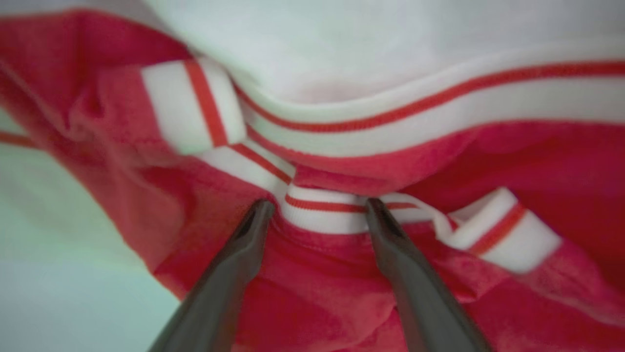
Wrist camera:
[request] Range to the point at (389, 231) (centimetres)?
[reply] 8.6 cm
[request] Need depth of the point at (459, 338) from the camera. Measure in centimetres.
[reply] 5.3 cm
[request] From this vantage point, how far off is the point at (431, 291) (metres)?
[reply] 0.064 m
